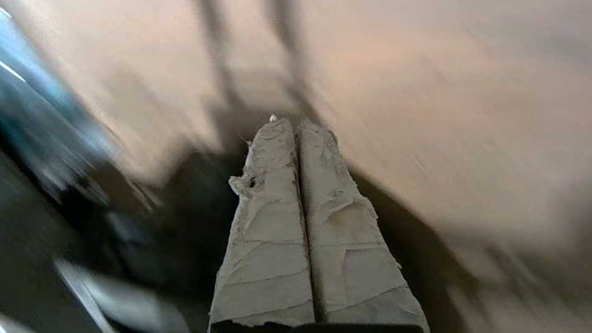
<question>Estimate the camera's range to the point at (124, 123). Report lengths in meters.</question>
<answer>I'd say 0.625 meters.</answer>
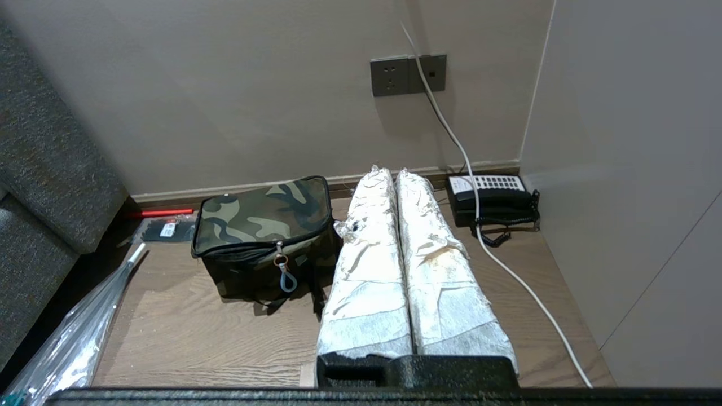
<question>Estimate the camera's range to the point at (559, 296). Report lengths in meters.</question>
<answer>I'd say 0.796 meters.</answer>
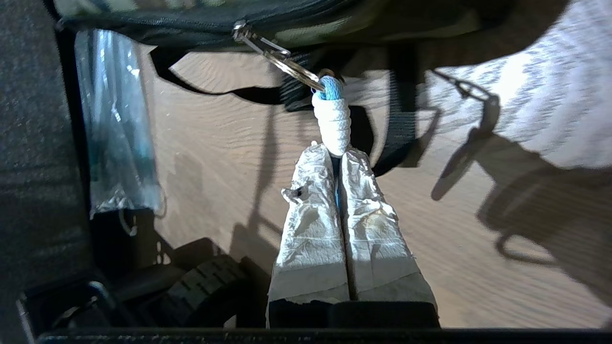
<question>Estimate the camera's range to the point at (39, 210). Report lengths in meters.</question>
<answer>I'd say 0.602 meters.</answer>
